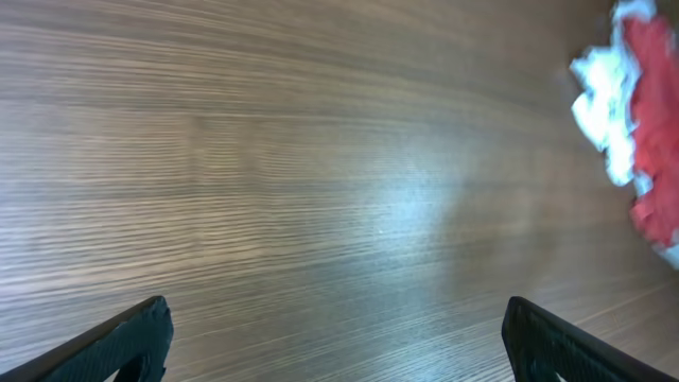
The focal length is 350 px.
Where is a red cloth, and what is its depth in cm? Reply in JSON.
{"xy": [649, 38], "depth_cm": 55.7}
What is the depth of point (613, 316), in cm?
47.3
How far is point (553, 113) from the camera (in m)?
0.443
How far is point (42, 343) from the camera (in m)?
0.169
